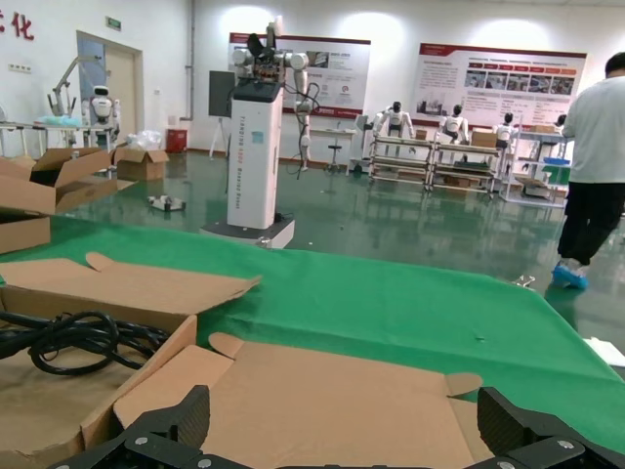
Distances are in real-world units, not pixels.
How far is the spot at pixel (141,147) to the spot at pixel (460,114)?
521.0 cm

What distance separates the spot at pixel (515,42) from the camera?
Roughly 611.0 cm.

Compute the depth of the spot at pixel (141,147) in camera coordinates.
It's about 564.0 cm away.

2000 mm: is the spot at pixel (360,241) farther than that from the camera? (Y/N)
Y.

